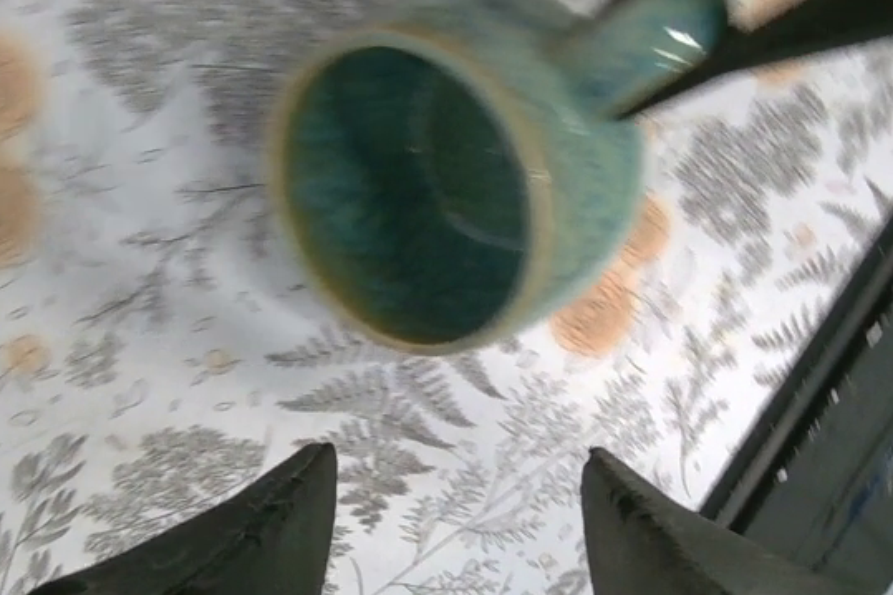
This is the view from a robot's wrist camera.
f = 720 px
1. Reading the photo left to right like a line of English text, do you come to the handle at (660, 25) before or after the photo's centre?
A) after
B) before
A) after
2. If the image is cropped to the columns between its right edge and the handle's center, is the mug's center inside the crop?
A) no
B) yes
A) no
